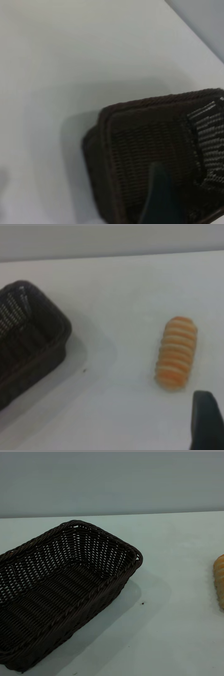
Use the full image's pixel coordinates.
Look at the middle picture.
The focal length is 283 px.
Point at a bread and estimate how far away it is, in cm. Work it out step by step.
Position in the image: (176, 352)
Edge pixels: (159, 350), (193, 357)
Span in the image = √((193 − 159)² + (357 − 350)²) = 35 px
Real span ≈ 6.0 cm
Depth = focal length × real span ÷ span in the image = 283 × 6.0 ÷ 35 = 48.5 cm
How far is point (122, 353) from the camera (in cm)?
55.1
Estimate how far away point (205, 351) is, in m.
0.528
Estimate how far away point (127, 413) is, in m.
0.479
